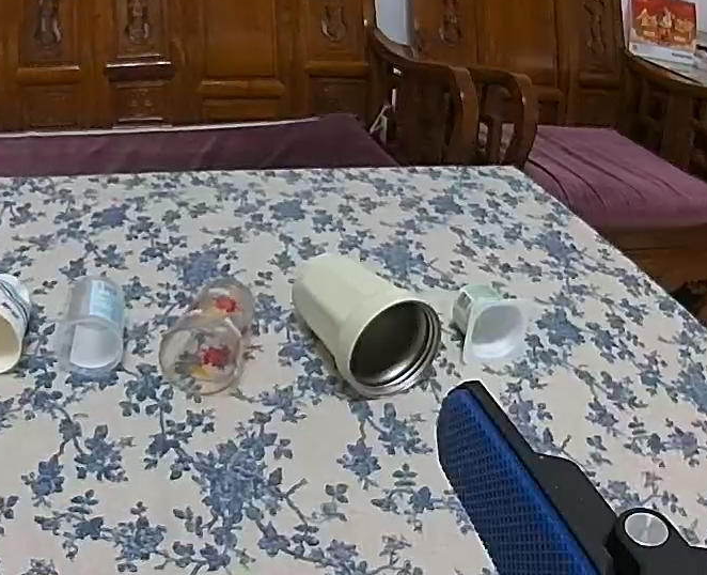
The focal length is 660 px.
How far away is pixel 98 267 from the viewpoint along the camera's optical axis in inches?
26.88

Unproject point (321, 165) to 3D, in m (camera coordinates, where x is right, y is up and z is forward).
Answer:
(-0.062, 0.251, 1.342)

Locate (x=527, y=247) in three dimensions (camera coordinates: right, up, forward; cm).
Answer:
(23.0, 4.7, 84.3)

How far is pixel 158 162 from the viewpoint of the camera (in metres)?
1.286

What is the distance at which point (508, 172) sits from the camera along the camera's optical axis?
1077 millimetres

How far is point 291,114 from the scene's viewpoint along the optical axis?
159.5 cm

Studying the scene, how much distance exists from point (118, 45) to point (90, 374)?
1163 millimetres

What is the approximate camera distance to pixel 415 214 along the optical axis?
895 mm

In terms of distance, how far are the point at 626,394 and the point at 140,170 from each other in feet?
3.302

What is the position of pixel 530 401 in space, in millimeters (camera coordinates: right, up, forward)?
(163, -103, 575)

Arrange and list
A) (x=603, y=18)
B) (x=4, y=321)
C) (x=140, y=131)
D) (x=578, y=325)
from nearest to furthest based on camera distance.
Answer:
(x=4, y=321) → (x=578, y=325) → (x=140, y=131) → (x=603, y=18)

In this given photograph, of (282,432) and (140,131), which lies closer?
(282,432)

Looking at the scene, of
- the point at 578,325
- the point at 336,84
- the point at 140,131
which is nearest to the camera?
the point at 578,325

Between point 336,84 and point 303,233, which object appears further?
point 336,84

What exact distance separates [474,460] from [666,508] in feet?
1.486

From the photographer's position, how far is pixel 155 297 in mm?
647

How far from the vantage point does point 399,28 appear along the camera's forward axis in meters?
1.682

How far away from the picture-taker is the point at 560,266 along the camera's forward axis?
2.627 feet

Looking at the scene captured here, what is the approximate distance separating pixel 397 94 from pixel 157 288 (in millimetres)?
925

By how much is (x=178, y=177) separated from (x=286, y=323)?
39.4 cm

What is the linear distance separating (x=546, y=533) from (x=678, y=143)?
1.784 meters

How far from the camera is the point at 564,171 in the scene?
1.355m

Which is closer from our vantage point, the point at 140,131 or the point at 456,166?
the point at 456,166
